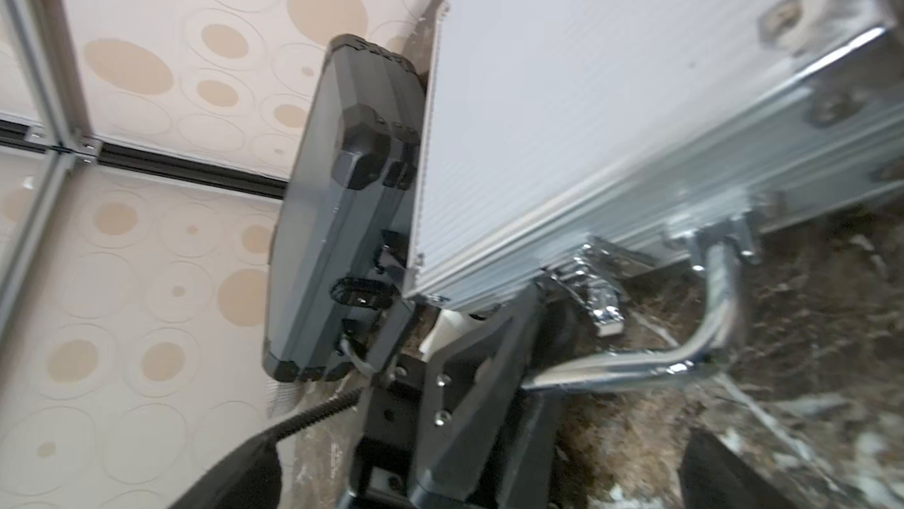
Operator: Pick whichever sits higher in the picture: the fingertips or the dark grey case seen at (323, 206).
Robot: the dark grey case seen at (323, 206)
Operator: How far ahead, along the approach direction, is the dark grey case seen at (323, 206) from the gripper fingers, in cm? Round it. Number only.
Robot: 27
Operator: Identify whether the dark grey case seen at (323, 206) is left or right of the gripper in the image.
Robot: left
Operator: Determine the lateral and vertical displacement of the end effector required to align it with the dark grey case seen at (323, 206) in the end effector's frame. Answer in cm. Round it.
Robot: 14 to the left, 7 down
